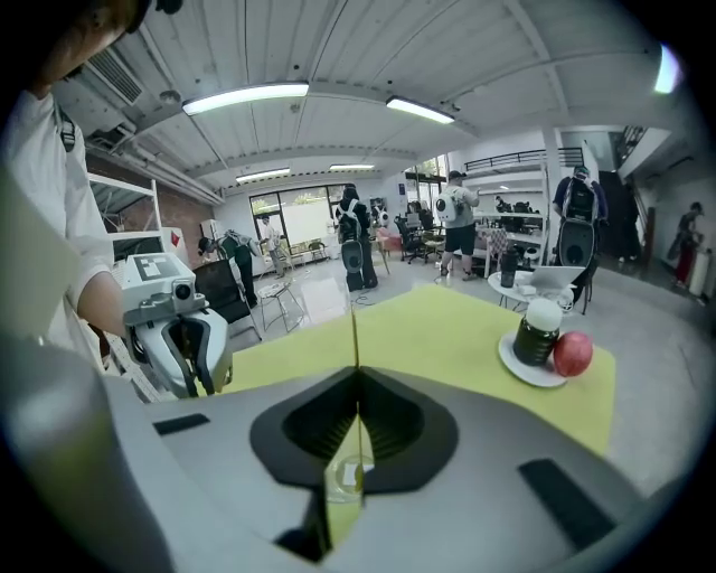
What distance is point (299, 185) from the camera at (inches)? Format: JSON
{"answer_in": 163.6}
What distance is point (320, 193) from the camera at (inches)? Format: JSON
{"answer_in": 172.2}
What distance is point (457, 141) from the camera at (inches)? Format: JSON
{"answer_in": 101.2}
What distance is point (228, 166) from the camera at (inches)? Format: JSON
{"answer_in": 94.4}
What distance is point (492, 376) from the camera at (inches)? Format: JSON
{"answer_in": 8.4}
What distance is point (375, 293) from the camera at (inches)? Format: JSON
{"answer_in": 97.0}
